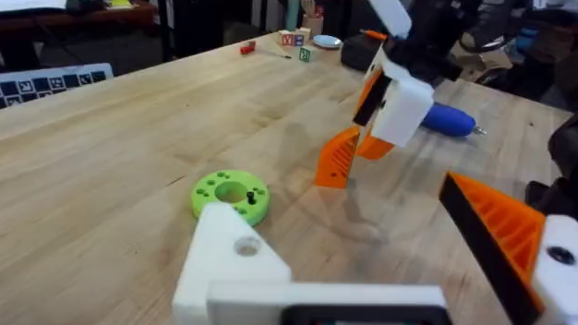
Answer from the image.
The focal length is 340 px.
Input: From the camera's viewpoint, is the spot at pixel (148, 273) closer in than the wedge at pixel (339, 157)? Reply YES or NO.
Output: YES
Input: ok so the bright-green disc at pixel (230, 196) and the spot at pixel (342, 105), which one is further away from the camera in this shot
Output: spot at pixel (342, 105)
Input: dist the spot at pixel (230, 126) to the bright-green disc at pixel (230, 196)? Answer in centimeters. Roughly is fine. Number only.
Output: 17
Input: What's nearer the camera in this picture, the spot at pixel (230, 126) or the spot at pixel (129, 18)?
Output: spot at pixel (230, 126)
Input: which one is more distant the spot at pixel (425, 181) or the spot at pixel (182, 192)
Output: spot at pixel (425, 181)
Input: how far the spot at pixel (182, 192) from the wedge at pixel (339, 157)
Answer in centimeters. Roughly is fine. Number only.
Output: 20
